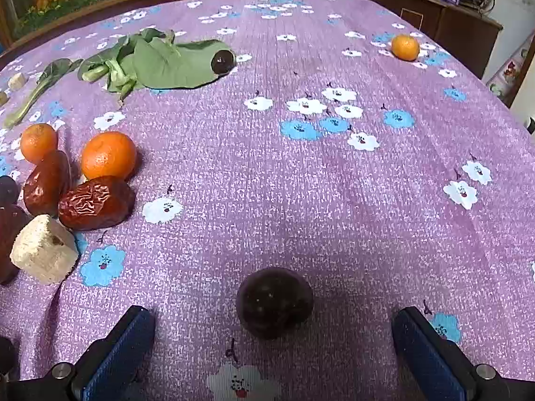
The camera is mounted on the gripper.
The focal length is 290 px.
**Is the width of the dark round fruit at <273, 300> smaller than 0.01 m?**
No

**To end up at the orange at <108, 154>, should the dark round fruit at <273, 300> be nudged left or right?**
Left

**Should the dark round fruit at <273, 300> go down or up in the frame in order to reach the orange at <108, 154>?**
Up

